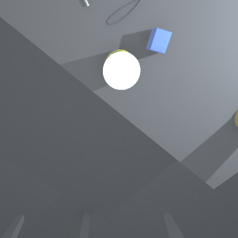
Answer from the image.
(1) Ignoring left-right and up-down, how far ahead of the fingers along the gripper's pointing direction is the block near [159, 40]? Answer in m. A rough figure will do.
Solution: Approximately 0.34 metres.
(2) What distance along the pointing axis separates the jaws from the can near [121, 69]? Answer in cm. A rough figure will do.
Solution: Approximately 28 centimetres.
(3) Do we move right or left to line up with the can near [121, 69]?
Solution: Right.
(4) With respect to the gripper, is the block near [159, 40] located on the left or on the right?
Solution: Right.
